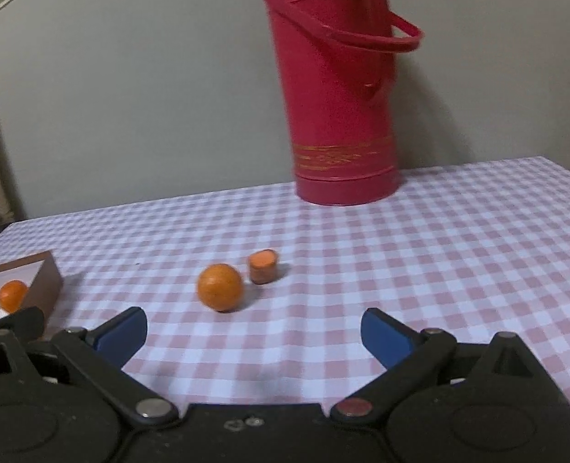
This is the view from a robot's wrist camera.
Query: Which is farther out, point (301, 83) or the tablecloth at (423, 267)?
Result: point (301, 83)
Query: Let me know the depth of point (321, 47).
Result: 34.7 centimetres
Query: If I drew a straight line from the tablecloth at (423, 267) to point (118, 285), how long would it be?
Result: 30.5 centimetres
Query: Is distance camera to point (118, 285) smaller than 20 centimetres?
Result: no
